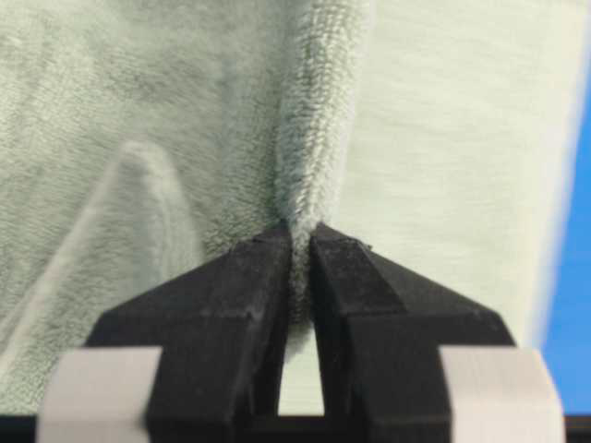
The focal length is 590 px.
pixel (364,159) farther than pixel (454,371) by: 15.6 centimeters
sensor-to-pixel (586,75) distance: 25.4 centimeters
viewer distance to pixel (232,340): 8.9 centimeters
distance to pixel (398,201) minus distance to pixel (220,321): 14.8 centimeters
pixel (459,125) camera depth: 24.4 centimeters
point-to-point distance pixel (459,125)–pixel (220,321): 18.1 centimeters
